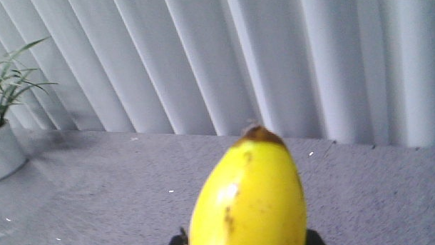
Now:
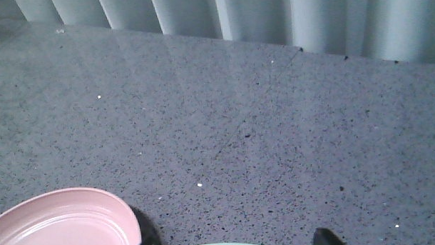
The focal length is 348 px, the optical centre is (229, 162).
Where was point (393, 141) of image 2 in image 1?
[420, 218]
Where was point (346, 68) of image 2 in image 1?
[375, 156]
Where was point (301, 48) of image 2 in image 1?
[334, 141]
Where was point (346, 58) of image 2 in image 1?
[373, 147]
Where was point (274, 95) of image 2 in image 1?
[315, 182]
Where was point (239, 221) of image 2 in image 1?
out of view
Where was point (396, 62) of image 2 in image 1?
[417, 149]
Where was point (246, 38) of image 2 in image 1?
[287, 135]
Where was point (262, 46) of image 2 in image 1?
[301, 140]
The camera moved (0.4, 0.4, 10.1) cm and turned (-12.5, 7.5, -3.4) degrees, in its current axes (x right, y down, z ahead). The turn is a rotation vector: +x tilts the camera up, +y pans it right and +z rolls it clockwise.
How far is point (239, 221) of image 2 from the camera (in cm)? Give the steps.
In image 1: out of view, so can't triangulate
Estimated depth: about 32.4 cm
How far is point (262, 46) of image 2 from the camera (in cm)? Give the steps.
In image 1: (301, 140)
Lens distortion: small
Corrected for the turn = (301, 140) rotated by (12.5, -7.5, 3.4) degrees = (260, 66)
Disparity in y = 66 - 46 = 20 px
Pixels from centre = 66 - 162 = -96 px
Depth = (focal length * move down - pixels from centre * move ahead) / disparity = (348 * 0.4 - (-96) * 10.1) / 20 = (139.2 - (-969.6)) / 20 = 1108.8 / 20 = 55.4 cm
